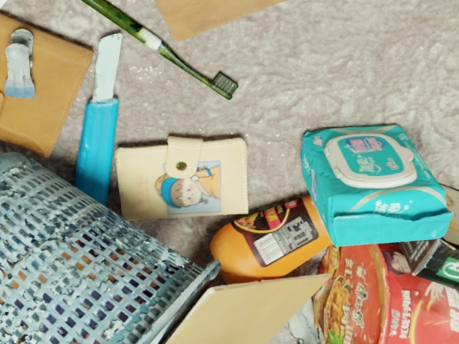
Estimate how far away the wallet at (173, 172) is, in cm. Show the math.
Edges: (117, 179), (247, 173)
True size across the line of sight ≈ 11.5 cm
Apparent size = √((247 - 117)² + (179 - 173)²) = 130 px
Focal length ≈ 820 px
Depth = focal length · true size / apparent size = 820 · 11.5 / 130 = 72.5 cm
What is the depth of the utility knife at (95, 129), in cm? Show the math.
Edges: (110, 33), (90, 197)
True size across the line of sight ≈ 14.1 cm
Apparent size = √((110 - 90)² + (197 - 33)²) = 165 px
Depth = focal length · true size / apparent size = 820 · 14.1 / 165 = 70.1 cm
